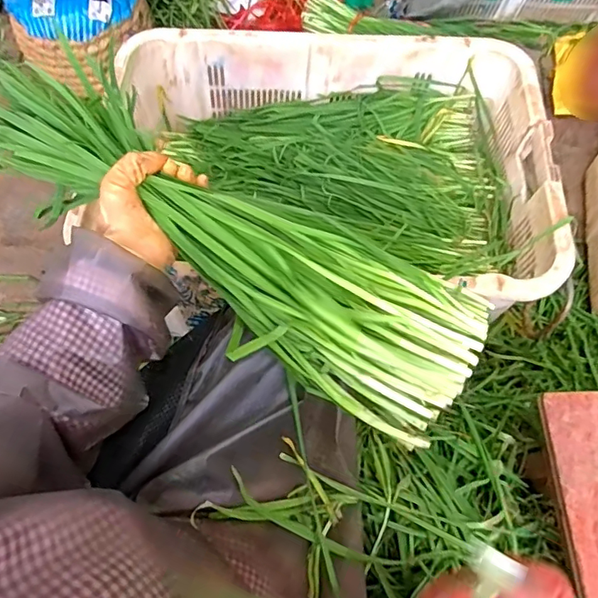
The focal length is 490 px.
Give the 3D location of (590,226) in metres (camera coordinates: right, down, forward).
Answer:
(0.608, -0.150, 1.107)

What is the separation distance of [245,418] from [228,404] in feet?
0.07

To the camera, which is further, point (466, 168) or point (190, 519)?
point (466, 168)

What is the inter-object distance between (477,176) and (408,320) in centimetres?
53.5

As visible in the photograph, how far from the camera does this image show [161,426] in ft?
1.42

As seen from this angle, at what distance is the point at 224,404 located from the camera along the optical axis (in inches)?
17.34

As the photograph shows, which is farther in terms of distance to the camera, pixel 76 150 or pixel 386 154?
pixel 386 154

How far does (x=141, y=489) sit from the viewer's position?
414mm

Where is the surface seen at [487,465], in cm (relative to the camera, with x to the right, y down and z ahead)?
(22.8, 20.5, 62.3)

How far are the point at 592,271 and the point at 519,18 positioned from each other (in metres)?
0.72

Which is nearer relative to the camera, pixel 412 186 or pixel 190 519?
pixel 190 519

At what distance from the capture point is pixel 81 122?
0.45m

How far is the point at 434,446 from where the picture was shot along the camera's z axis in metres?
0.65

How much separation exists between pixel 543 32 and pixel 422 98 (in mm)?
747

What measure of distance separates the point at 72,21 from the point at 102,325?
90.8 centimetres

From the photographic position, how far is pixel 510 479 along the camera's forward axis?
636 millimetres

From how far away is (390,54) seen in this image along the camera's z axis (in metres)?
0.87

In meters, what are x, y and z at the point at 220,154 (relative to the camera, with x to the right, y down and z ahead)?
(-0.143, -0.256, 0.880)

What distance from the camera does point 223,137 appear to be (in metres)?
0.89

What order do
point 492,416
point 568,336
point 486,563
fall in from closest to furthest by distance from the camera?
point 486,563, point 492,416, point 568,336

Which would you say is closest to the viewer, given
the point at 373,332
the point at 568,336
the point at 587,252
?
the point at 373,332

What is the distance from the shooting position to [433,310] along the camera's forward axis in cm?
41.1

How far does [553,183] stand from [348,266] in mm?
449
